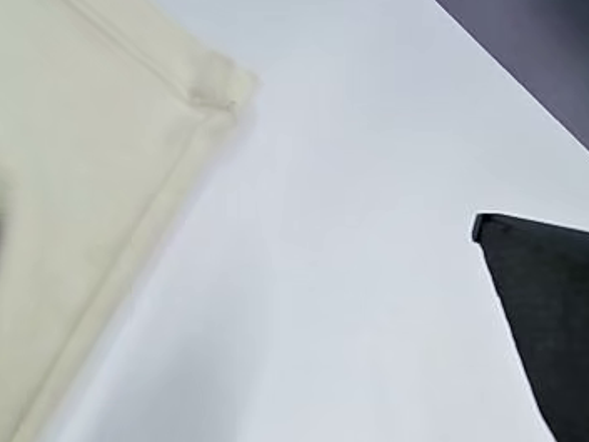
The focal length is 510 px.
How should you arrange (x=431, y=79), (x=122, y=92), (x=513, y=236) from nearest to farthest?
(x=513, y=236) → (x=122, y=92) → (x=431, y=79)

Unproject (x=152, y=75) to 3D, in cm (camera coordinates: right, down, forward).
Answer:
(-3.8, -3.9, 12.9)

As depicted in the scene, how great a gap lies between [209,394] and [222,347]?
0.41 inches

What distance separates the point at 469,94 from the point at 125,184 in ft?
0.603

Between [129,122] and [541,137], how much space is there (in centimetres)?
22.4

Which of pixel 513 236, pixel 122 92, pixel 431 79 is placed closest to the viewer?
pixel 513 236

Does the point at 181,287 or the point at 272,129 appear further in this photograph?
the point at 272,129

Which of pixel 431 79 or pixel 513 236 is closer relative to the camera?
pixel 513 236

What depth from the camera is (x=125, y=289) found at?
0.103 meters

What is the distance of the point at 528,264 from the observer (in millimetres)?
88

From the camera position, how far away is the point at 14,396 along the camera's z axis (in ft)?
0.277

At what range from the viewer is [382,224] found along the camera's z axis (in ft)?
0.548

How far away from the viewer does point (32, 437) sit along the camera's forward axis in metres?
0.085

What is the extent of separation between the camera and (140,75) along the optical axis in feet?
0.416

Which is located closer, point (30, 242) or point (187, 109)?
point (30, 242)

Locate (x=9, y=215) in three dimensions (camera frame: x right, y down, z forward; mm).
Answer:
(-55, -1, 93)

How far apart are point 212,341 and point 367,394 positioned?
49 mm

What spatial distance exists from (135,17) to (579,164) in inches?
9.65

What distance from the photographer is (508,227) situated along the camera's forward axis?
0.308ft

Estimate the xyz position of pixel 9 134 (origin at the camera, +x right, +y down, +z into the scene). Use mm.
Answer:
(-59, -18, 98)

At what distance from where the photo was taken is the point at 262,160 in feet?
0.471

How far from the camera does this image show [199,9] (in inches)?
5.91
